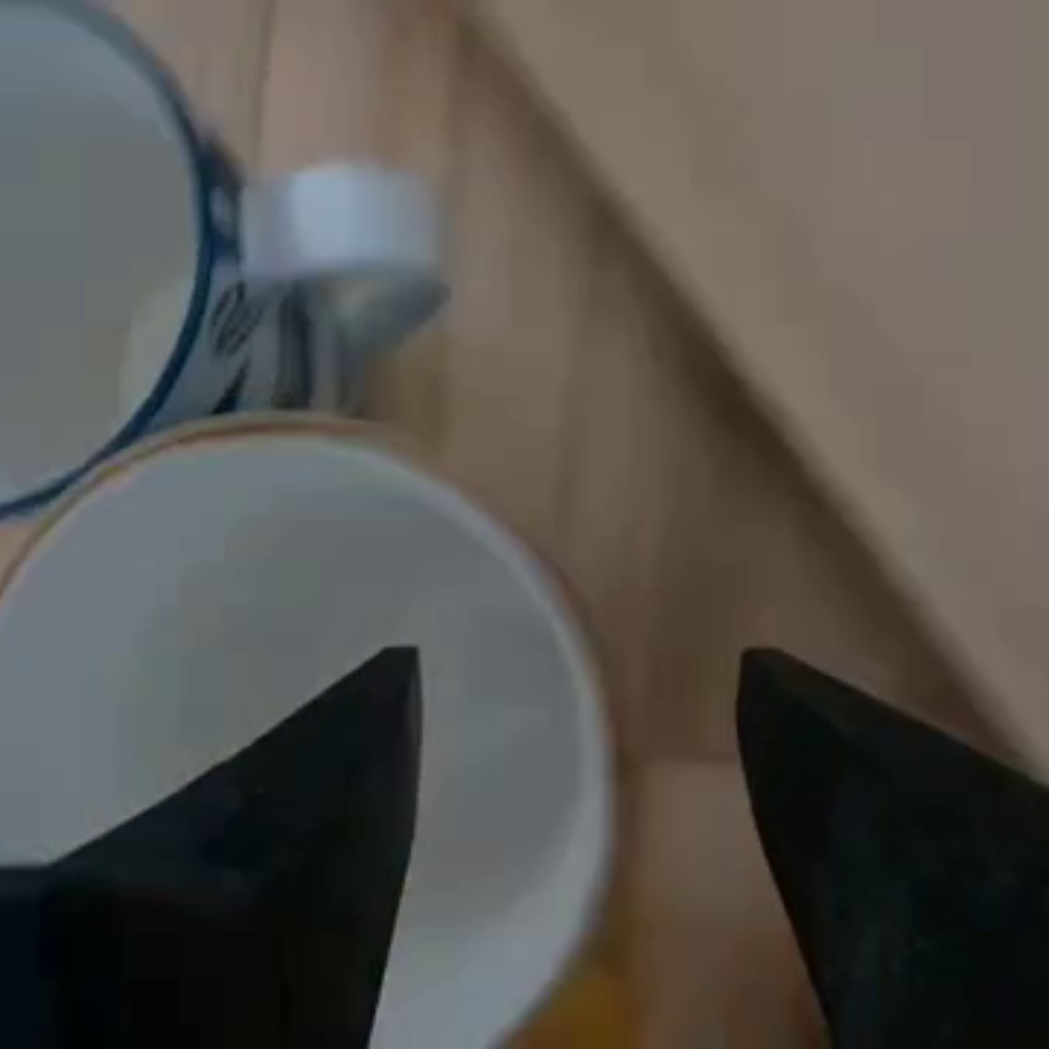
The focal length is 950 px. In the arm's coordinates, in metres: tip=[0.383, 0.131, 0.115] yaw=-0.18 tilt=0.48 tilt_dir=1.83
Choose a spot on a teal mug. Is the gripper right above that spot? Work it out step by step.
Teal mug: pixel (126, 657)
Where the gripper would land: (598, 697)
Offset right in the image ≈ -0.063 m
Offset up in the image ≈ 0.004 m
Image right, in the arm's axes = (cos(yaw), sin(yaw)) = (cos(-0.18), sin(-0.18)) = (0.984, -0.179)
Image up, in the arm's axes = (-sin(yaw), cos(yaw)) = (0.179, 0.984)
Move = offset right · image right + offset up · image up = -0.063 · (0.984, -0.179) + 0.004 · (0.179, 0.984) = (-0.061, 0.015) m
New position = tip + move = (0.383, 0.131) + (-0.061, 0.015) = (0.322, 0.146) m
Distance to move = √((-0.061)² + 0.015²) = 0.063 m
Lined up (within 0.02 m)? 0.063 ≥ 0.02, so no
